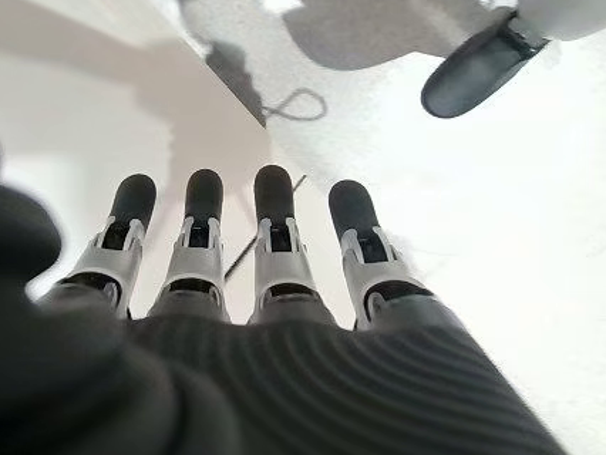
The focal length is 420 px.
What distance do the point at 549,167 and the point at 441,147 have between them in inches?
4.31

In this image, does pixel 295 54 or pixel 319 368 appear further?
pixel 295 54

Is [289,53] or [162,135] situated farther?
[289,53]

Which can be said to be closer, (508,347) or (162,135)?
(162,135)

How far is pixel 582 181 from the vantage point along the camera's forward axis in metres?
0.527

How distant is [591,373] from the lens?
1.870ft

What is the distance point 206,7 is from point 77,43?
0.314m

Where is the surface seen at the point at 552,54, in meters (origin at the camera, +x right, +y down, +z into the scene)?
(0.259, -0.185, 0.500)

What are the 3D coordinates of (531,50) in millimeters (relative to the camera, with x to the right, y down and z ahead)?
(218, -175, 457)

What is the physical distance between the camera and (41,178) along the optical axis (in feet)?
0.516

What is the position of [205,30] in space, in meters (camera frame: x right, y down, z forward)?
(-0.125, -0.260, 0.525)

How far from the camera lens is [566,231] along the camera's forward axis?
1.772 ft

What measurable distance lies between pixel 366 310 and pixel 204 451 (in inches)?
2.11

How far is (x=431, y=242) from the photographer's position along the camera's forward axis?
560 mm

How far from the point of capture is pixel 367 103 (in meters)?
0.529

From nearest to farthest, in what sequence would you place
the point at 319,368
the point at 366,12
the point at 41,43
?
the point at 319,368 < the point at 41,43 < the point at 366,12

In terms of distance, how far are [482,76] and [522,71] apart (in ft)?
0.214

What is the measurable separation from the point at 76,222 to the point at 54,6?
197 millimetres

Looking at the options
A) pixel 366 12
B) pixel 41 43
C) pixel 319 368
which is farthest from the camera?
pixel 366 12

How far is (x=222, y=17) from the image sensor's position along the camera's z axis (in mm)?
519

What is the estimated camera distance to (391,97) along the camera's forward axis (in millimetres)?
525

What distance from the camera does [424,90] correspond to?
50.4 cm

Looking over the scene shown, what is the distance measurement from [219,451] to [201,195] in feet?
0.318
